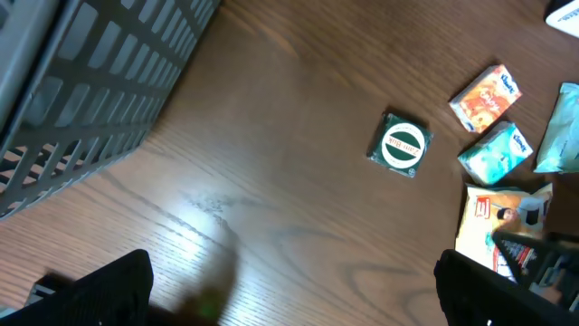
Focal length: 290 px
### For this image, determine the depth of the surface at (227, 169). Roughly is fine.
37 centimetres

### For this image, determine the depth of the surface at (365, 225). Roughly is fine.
40 centimetres

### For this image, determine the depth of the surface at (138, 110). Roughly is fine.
27 centimetres

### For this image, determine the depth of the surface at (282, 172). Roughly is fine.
38 centimetres

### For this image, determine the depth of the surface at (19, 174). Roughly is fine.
15 centimetres

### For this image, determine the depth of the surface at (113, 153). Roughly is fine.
27 centimetres

